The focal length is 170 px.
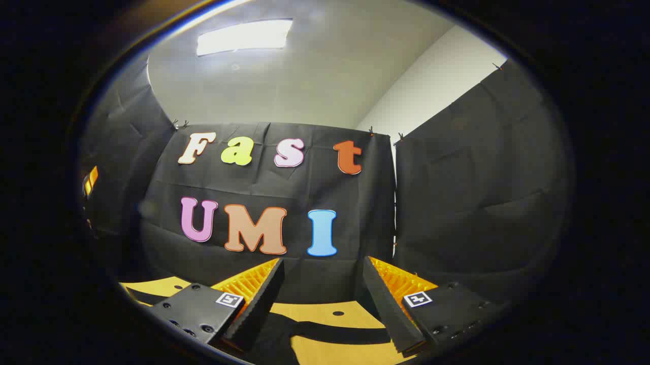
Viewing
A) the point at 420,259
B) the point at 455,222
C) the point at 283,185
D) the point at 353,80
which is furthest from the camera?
the point at 353,80

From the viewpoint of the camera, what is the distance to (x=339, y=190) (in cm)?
97.2

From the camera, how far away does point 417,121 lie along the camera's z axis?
101.4 centimetres

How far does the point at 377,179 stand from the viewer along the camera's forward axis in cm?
100.3

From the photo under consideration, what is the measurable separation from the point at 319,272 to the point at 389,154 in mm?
1001

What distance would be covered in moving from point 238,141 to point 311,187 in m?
0.64

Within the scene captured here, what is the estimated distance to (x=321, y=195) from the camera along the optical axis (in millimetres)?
949

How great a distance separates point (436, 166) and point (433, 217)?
0.29 m

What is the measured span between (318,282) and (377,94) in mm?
2425

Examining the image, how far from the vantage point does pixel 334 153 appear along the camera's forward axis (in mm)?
1045

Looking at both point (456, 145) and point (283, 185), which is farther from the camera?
point (283, 185)

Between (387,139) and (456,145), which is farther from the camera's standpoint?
(387,139)

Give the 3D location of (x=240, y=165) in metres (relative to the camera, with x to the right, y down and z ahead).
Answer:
(-0.489, -0.239, 0.950)

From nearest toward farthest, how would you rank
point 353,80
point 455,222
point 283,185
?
point 455,222
point 283,185
point 353,80

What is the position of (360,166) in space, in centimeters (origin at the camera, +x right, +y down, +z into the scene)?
(27.3, -23.6, 104.3)

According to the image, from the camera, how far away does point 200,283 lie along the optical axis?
2.211 ft

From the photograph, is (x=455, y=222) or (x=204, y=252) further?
(x=204, y=252)

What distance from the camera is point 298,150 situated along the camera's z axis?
102.7 cm

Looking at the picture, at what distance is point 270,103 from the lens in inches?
80.23

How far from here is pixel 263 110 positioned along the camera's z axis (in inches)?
85.74

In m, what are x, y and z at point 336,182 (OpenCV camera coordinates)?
(0.109, -0.107, 0.983)

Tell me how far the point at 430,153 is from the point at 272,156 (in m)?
0.93

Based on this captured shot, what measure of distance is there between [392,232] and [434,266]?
1.249 feet
